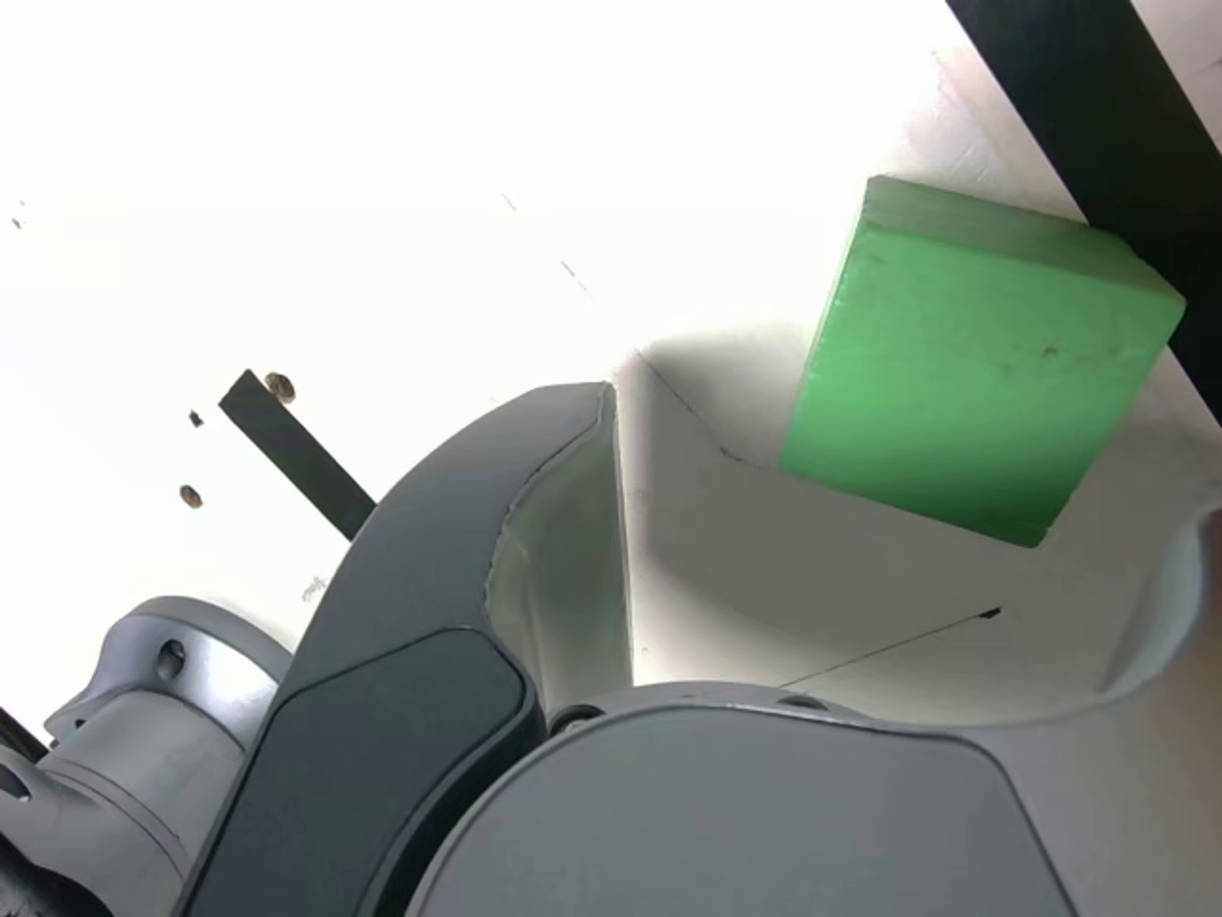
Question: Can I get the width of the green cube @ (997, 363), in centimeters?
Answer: around 4.0 cm

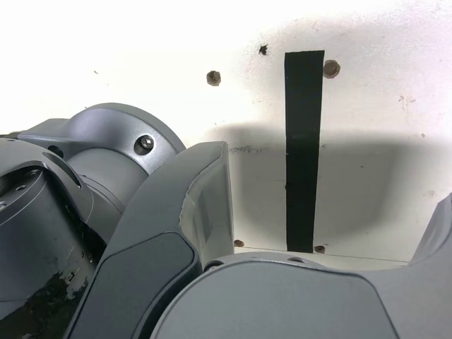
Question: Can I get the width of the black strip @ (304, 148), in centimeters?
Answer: around 2.0 cm

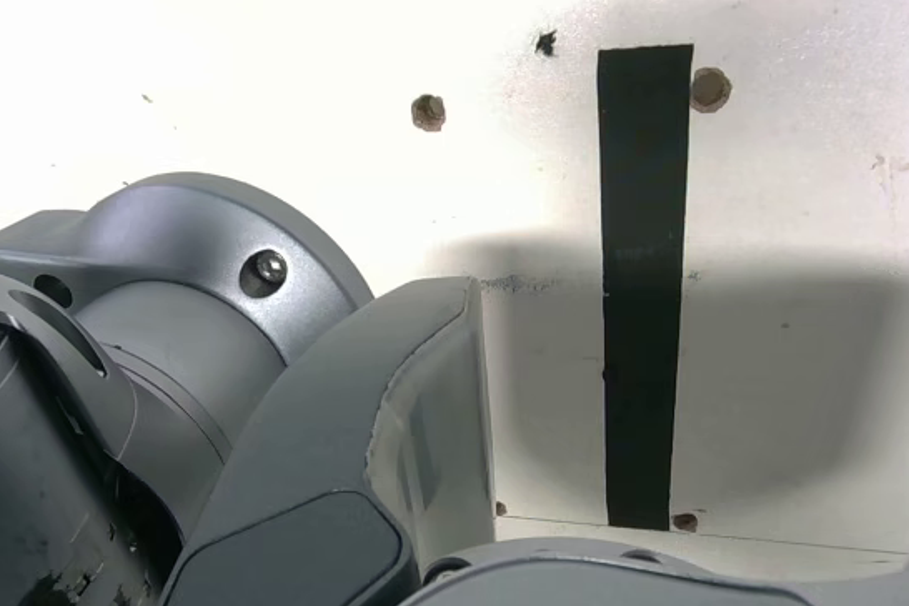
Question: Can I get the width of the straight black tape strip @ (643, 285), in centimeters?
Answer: around 2.0 cm

